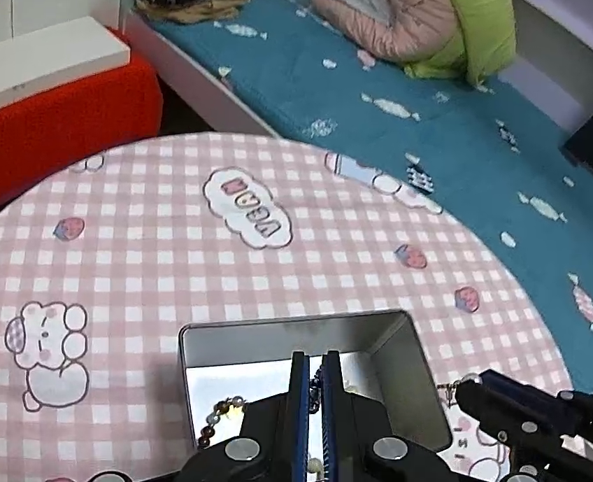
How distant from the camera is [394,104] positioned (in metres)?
1.14

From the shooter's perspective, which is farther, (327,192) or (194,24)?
(194,24)

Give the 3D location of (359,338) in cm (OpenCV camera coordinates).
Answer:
(4.3, 6.7, 28.7)

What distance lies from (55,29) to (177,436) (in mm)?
1280

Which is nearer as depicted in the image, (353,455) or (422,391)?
(353,455)

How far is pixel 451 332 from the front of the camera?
1.145 feet

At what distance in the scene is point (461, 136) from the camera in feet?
3.75

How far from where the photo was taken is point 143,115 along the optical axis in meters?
1.18

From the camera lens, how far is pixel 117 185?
35.0 cm

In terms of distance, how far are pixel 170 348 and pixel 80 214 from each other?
14.0cm

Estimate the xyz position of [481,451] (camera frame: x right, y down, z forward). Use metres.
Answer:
(0.143, 0.163, 0.283)

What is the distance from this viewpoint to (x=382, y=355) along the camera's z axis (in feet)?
0.97

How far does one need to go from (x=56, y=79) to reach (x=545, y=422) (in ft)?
3.82

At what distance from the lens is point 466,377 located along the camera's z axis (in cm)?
19.2

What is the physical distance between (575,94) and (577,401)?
1698 millimetres

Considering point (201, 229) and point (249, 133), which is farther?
point (249, 133)

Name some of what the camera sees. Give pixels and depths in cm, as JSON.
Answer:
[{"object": "silver tin box", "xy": [401, 359], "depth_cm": 27.0}, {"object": "red bench", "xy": [48, 136], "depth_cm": 96.9}]

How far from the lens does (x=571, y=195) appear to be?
114.7cm
